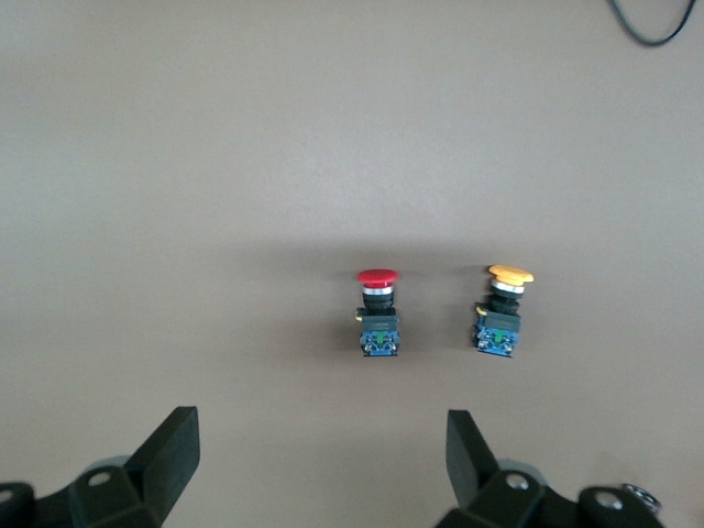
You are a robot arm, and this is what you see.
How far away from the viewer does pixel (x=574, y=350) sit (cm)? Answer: Around 41.2cm.
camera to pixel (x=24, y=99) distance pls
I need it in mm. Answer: Around 413mm.
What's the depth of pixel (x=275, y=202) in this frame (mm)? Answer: Around 411mm.
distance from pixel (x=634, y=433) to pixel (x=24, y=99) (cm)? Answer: Around 68.6cm.
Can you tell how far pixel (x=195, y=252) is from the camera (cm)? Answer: Around 42.2cm.
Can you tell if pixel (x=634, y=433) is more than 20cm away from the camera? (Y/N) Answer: Y.
